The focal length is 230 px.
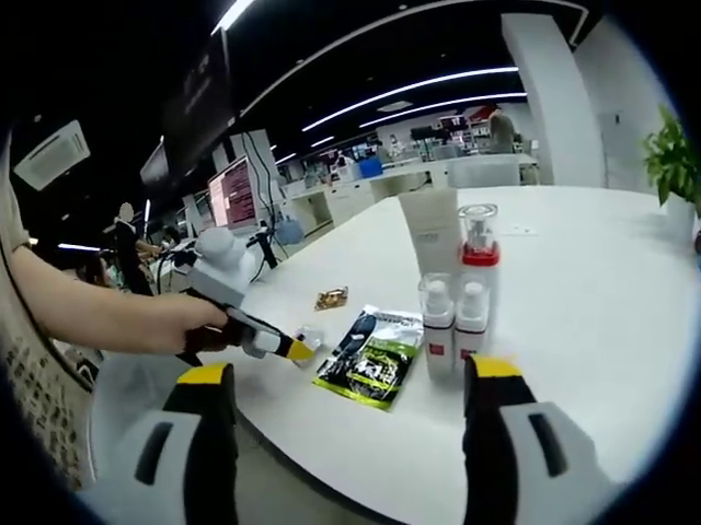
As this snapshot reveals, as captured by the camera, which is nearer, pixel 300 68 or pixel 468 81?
pixel 300 68

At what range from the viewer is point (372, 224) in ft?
2.751

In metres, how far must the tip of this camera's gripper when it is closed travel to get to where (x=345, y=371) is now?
0.163

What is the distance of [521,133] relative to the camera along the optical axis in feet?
11.374

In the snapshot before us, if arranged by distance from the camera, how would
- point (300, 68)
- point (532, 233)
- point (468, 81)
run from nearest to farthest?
point (532, 233) → point (300, 68) → point (468, 81)

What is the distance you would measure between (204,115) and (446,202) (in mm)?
663

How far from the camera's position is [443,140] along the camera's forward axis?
3.968 meters

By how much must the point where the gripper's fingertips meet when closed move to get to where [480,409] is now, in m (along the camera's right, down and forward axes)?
(0.037, -0.001, -0.067)

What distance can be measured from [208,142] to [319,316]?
21.74 inches

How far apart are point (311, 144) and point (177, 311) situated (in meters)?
5.845

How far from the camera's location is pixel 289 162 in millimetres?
5193

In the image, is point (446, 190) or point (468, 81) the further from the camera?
point (468, 81)

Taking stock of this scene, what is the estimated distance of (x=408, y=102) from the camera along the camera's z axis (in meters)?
4.279

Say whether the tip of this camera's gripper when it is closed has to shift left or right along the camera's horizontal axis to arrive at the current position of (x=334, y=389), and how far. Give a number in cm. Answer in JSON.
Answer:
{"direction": "left", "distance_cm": 2.8}

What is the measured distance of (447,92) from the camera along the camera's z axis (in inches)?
150.90

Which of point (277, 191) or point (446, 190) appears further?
point (277, 191)

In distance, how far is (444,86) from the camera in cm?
377.6

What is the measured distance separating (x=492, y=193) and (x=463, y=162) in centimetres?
38.5

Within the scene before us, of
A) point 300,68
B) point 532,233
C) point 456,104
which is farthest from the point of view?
point 456,104

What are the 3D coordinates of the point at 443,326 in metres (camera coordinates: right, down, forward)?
(0.082, 0.056, 0.182)

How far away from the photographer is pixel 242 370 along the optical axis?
314 mm

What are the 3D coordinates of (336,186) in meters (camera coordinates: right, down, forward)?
(-0.155, -1.018, 2.999)

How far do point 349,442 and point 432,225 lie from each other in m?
0.231

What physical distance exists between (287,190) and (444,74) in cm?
376.3

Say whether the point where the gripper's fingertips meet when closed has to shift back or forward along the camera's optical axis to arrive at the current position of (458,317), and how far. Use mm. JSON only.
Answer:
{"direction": "forward", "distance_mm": 44}

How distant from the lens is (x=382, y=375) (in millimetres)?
245

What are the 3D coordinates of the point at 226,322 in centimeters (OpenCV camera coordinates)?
(-12.5, 6.2, 20.6)
